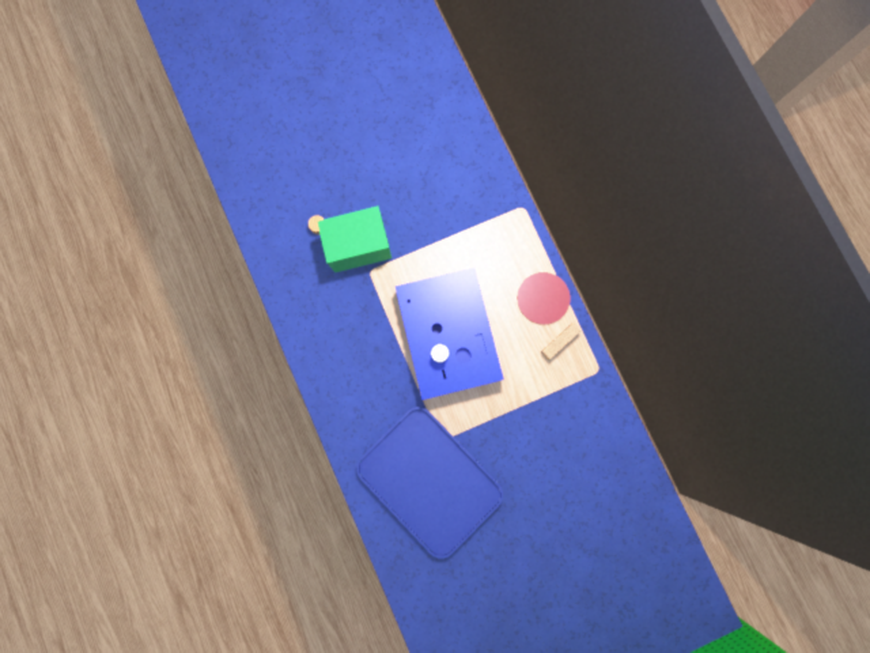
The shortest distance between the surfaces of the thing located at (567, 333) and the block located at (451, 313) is 8.3 cm.
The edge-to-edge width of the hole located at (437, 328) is 2.0 cm.
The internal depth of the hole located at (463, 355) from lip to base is 1.1 cm.
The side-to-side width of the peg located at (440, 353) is 2.9 cm.
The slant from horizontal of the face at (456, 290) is 0 deg.
